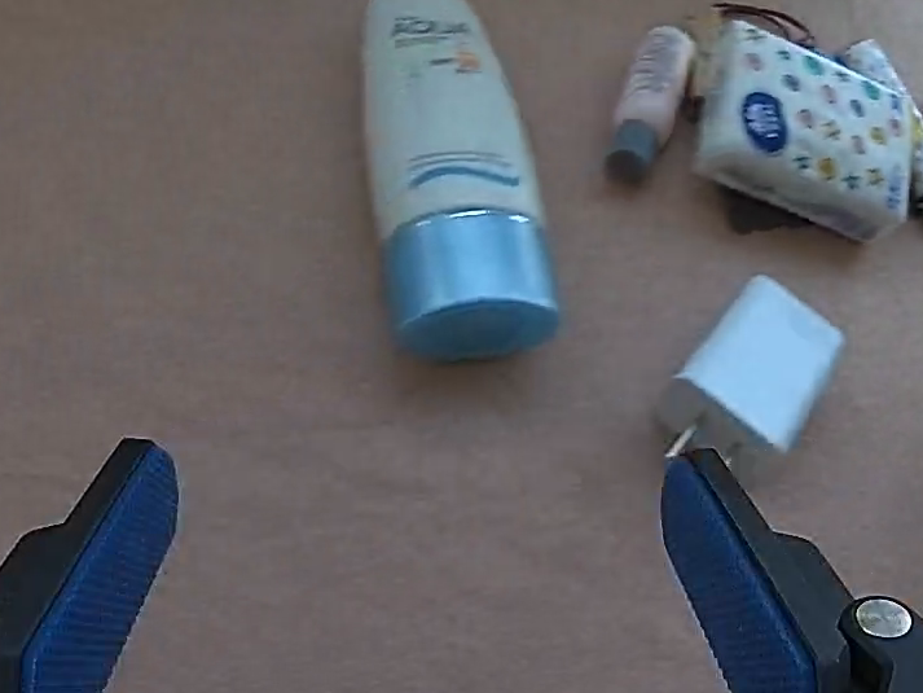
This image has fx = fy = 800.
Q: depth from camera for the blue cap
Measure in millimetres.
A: 196 mm
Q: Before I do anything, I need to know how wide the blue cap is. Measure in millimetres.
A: 42 mm
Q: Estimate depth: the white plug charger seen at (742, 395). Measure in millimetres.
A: 187 mm
